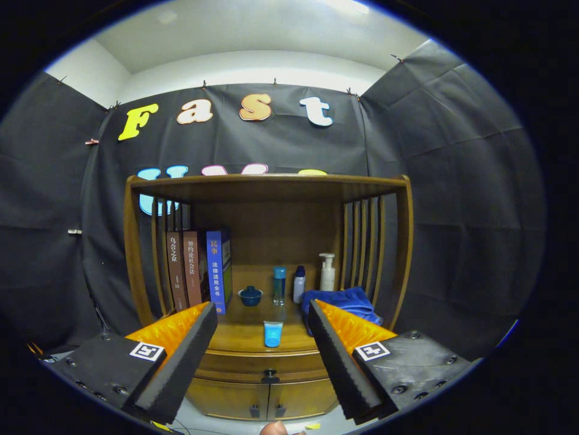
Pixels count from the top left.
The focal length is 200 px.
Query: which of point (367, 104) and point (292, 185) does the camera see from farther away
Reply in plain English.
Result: Looking at point (367, 104) and point (292, 185), the one further back is point (367, 104).
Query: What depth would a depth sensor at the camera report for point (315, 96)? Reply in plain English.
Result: The z-distance from the camera to point (315, 96) is 44 inches.
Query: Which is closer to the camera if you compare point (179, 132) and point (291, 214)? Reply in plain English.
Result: From the camera's viewpoint, the closer of point (179, 132) and point (291, 214) is point (291, 214).
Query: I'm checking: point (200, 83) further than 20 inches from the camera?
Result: Yes
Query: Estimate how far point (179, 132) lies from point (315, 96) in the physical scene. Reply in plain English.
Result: The segment joining point (315, 96) and point (179, 132) has a length of 37 inches.
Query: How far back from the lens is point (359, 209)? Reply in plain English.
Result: From where the picture was taken, point (359, 209) is about 23 inches away.
